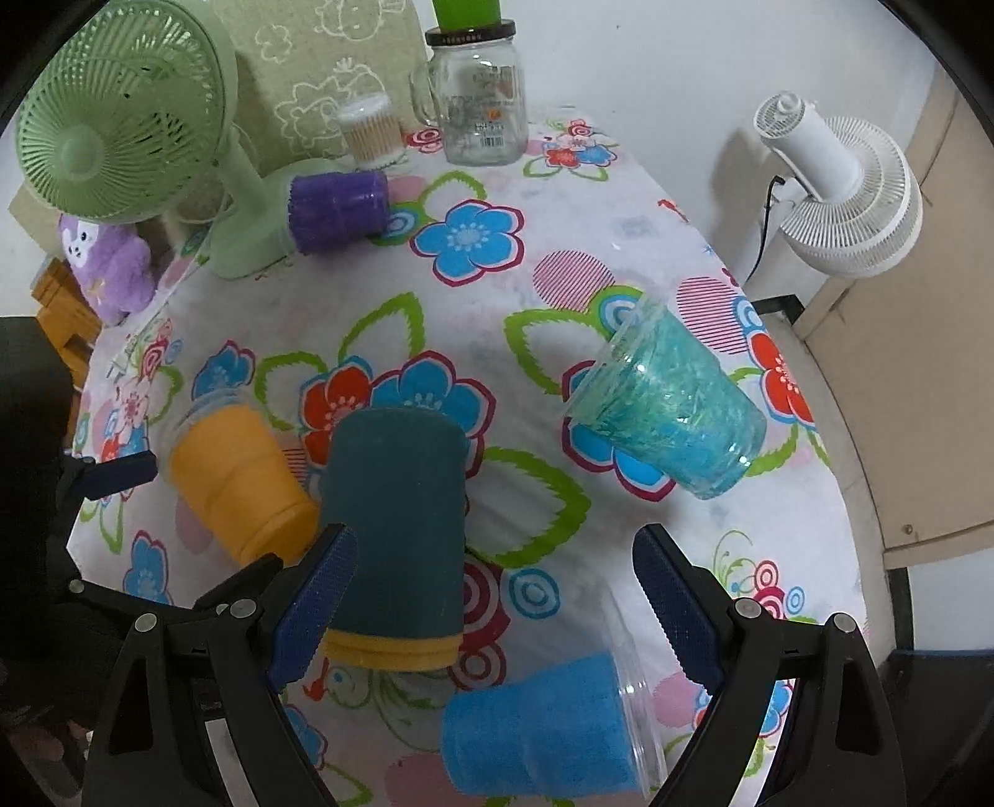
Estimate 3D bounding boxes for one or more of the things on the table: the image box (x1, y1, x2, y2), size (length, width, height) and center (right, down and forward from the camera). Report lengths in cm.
- blue plastic cup: [567, 295, 767, 499], [8.1, 5.0, 7.2], [7.7, 0.7, 15.8] cm

